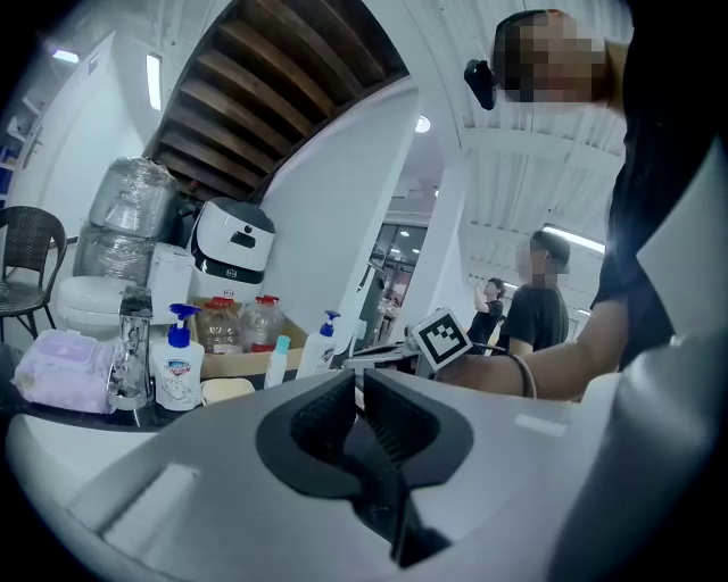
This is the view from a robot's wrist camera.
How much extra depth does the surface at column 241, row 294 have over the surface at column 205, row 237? About 232 millimetres.
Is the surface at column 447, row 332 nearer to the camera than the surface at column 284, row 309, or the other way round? The surface at column 447, row 332.
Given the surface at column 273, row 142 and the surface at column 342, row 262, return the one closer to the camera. The surface at column 342, row 262.
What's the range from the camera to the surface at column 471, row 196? About 2063 millimetres.
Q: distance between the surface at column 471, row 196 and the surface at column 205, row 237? About 3002 millimetres.
